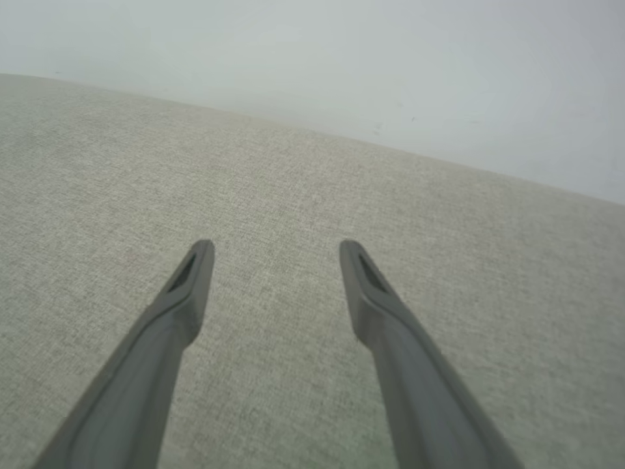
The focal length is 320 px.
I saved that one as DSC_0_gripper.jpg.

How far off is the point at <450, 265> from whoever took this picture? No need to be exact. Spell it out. Nineteen centimetres.
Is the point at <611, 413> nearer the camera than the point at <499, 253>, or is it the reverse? The point at <611, 413>.
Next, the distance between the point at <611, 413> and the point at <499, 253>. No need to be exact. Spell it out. Nine centimetres.
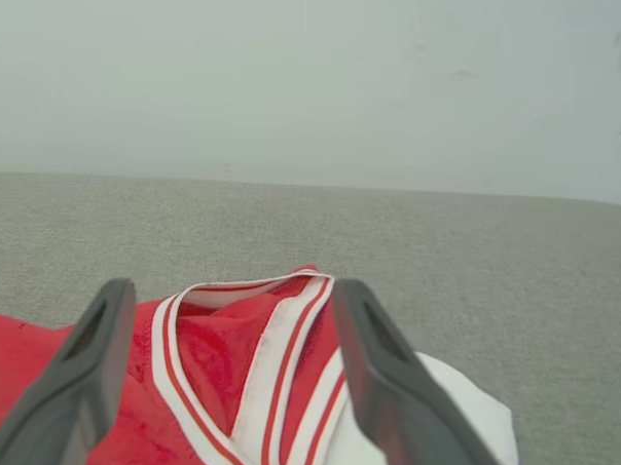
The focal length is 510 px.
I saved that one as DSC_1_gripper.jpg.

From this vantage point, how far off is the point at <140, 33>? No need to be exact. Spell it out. Fifty-eight centimetres.
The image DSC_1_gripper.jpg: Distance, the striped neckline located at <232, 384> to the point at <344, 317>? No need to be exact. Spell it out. Seventeen centimetres.
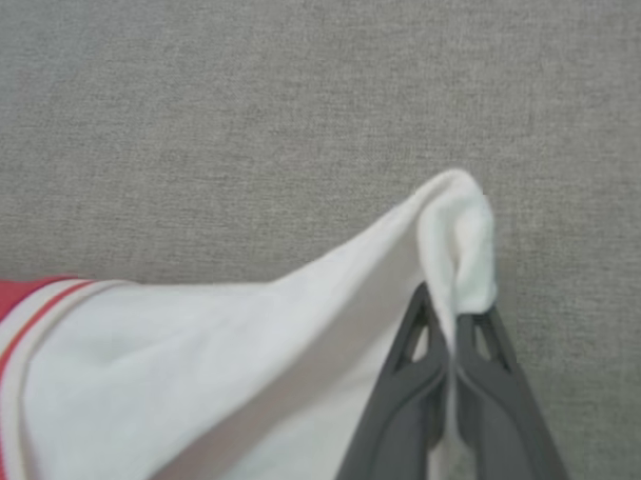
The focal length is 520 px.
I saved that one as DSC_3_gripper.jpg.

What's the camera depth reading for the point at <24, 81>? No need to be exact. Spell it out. Twenty-seven centimetres.
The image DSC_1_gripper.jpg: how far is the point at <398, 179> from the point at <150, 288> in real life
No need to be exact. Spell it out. Forty-two centimetres.
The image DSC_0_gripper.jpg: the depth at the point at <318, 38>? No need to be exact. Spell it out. Forty centimetres.
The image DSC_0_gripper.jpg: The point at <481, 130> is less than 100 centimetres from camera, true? Yes.
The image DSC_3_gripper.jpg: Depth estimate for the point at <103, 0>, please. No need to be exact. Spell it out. Twenty-eight centimetres.
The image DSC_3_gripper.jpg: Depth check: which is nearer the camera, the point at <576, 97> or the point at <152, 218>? The point at <576, 97>.
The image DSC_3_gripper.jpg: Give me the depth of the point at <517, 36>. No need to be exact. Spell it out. Eighteen centimetres.
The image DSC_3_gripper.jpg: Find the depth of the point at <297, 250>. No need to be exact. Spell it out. Eighteen centimetres.
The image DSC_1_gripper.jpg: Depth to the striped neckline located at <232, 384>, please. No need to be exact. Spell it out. Twenty-five centimetres.
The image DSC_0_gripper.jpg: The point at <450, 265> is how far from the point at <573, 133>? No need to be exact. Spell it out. Thirty-three centimetres.
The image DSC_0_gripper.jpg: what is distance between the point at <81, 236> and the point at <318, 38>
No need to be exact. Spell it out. Thirty-seven centimetres.
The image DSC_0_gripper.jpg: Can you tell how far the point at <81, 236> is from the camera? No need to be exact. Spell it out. Seventeen centimetres.
